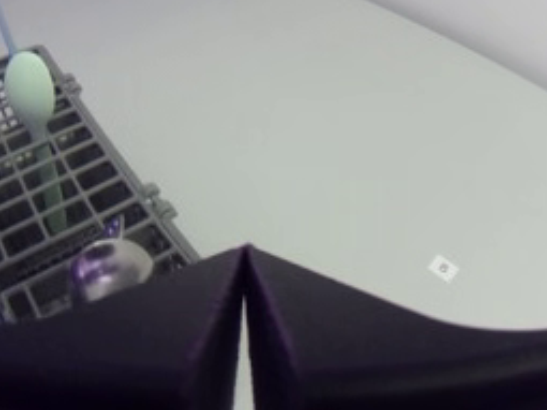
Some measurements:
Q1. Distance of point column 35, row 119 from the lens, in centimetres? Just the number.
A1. 18.6

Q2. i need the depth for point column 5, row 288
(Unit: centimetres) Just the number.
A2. 16.0

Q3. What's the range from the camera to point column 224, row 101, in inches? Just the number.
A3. 16.4

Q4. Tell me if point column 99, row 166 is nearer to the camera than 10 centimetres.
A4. no

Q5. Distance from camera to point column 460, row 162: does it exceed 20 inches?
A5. no

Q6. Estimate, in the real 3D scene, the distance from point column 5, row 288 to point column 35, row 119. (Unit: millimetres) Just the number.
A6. 73

